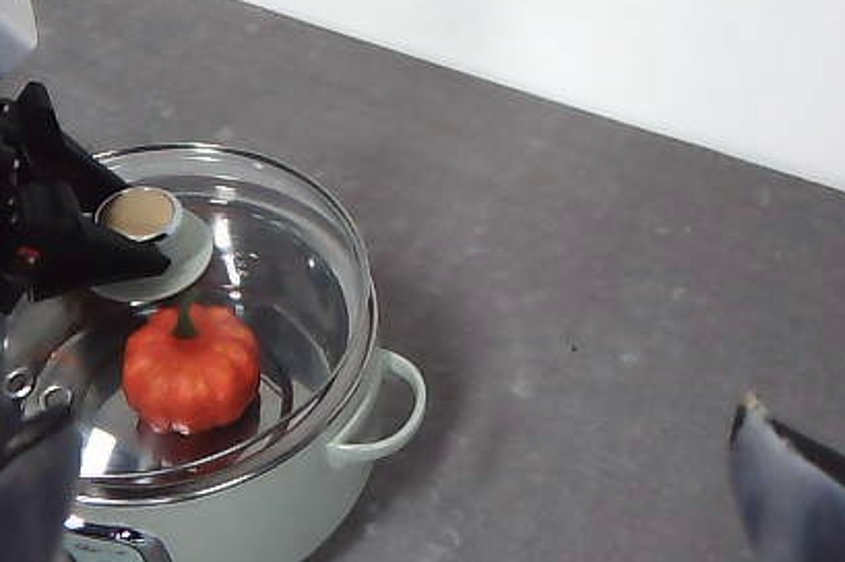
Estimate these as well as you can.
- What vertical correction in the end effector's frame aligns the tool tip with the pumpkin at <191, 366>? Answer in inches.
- It's 7.3 in down.
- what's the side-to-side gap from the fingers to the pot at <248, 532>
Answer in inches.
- Probably 3.2 in to the left.
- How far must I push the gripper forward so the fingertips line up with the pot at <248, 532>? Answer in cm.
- Something like 28.1 cm.
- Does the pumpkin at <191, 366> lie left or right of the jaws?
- The pumpkin at <191, 366>? left.
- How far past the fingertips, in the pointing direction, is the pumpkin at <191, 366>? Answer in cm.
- Around 36.2 cm forward.
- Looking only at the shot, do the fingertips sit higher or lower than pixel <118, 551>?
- In the shot, the fingertips appear higher than pixel <118, 551>.
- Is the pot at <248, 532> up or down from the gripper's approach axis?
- Move down.
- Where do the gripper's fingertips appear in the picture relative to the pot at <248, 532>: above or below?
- In the picture, the gripper's fingertips are above the pot at <248, 532>.
